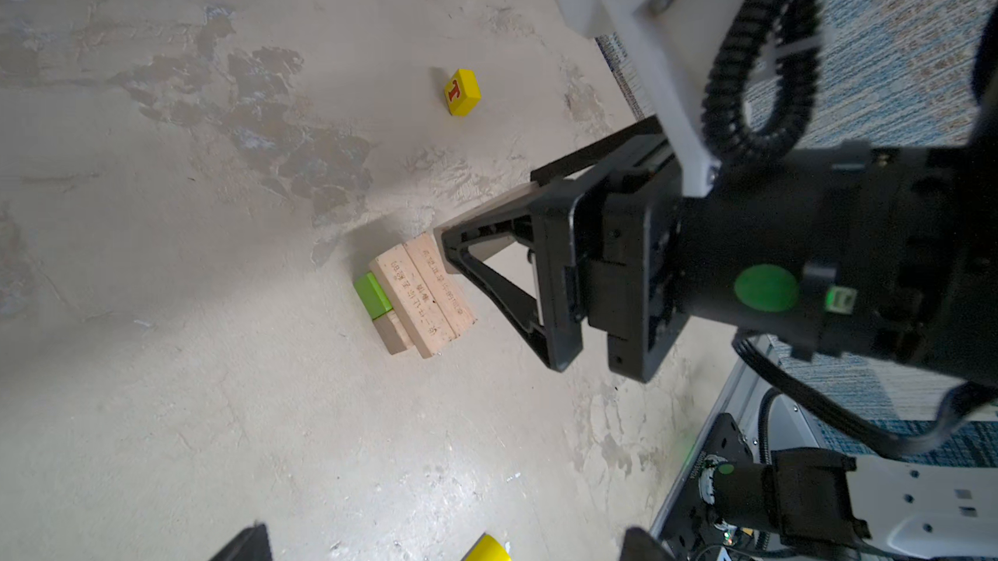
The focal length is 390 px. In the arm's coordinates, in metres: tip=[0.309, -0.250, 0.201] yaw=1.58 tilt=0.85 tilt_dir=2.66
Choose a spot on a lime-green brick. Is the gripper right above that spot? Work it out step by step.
Lime-green brick: pixel (372, 295)
Where the gripper would land: (300, 442)
Gap right in the image ~ 0.040 m
Gap up in the image ~ 0.093 m
Image right, in the arm's axes = (cos(yaw), sin(yaw)) = (cos(1.58), sin(1.58)) = (-0.009, 1.000)
Image up, in the arm's axes = (-sin(yaw), cos(yaw)) = (-1.000, -0.009)
Move = gap right * image right + gap up * image up = 0.040 * (-0.009, 1.000) + 0.093 * (-1.000, -0.009) = (-0.093, 0.039) m
New position = tip + move = (0.309, -0.250) + (-0.093, 0.039) = (0.216, -0.211) m
Distance to move = sqrt((-0.093)**2 + 0.039**2) = 0.101 m
Lined up (within 0.02 m)? 0.101 >= 0.02, so no
